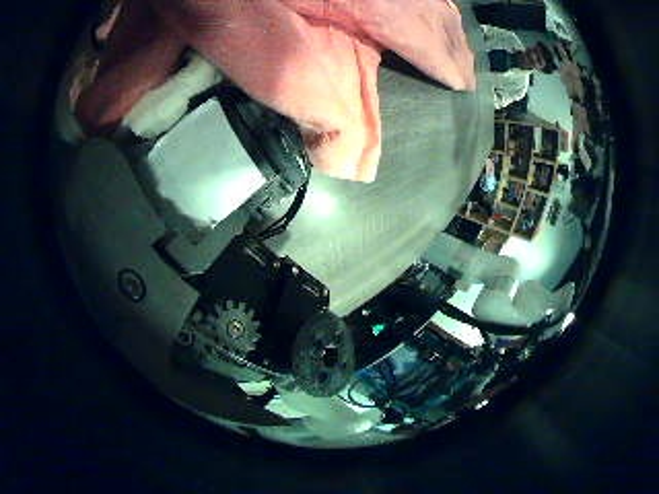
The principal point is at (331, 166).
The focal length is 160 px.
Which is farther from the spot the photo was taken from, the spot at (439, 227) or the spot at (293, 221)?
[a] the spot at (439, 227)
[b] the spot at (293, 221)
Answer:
a
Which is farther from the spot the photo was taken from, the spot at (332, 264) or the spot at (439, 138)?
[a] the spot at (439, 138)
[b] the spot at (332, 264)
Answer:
a
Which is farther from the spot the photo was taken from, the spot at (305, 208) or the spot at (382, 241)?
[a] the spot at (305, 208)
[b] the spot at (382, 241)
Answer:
b
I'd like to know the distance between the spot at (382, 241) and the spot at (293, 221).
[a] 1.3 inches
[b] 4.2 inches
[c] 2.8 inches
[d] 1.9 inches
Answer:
b
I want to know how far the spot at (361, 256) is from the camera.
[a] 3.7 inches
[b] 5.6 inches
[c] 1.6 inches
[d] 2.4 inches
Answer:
b
